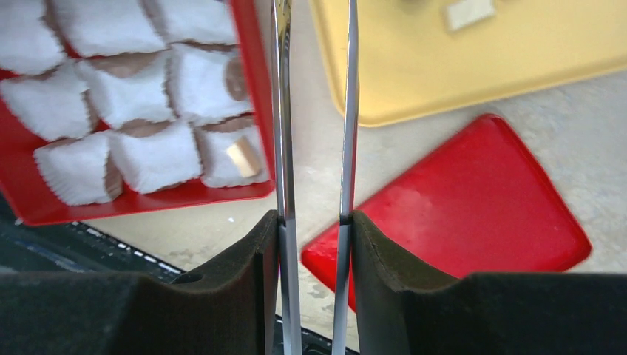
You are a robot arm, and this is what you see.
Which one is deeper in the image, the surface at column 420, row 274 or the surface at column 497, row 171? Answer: The surface at column 497, row 171
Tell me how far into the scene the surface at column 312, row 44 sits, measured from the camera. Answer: 10.9 inches
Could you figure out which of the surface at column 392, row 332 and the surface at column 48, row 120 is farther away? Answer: The surface at column 48, row 120
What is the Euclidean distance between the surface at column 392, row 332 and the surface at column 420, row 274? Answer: 0.7 inches
